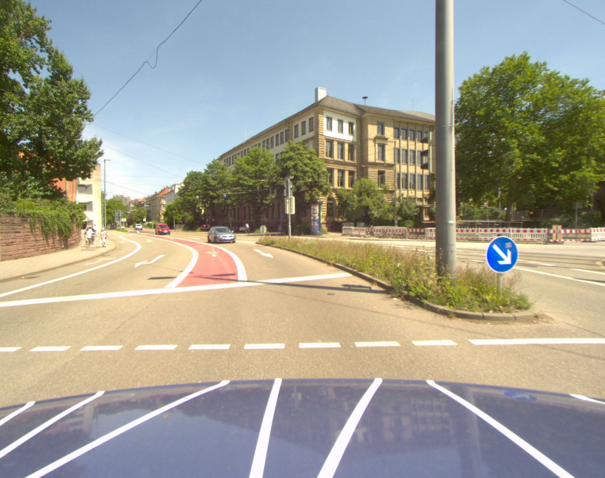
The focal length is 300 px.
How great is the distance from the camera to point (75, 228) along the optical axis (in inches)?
871

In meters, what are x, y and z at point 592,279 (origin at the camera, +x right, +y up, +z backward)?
(8.17, -1.13, -9.17)

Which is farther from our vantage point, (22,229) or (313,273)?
(22,229)

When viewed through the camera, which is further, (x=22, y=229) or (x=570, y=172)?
(x=570, y=172)

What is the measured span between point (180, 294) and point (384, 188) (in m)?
38.9

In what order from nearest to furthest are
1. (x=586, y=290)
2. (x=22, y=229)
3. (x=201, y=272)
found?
(x=586, y=290)
(x=201, y=272)
(x=22, y=229)

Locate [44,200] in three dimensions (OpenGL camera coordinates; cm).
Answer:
(-2075, 310, -2200)

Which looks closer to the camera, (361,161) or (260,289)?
(260,289)

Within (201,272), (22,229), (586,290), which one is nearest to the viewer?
(586,290)

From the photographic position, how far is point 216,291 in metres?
7.51

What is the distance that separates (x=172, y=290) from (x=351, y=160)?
4656 cm

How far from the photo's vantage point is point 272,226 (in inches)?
2270

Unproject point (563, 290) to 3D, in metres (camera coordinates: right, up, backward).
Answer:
(6.00, -1.18, -7.46)

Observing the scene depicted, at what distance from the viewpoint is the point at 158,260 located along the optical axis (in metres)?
14.5

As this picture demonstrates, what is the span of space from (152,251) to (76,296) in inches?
528

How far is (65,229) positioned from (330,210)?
3579cm

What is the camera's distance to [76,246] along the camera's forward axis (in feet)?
73.5

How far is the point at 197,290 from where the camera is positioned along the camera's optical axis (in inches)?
302

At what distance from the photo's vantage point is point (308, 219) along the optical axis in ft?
157

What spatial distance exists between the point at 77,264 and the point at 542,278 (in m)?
18.3

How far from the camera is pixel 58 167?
78.1ft

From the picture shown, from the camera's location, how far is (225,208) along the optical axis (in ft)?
205

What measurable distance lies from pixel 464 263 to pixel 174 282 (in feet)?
35.3
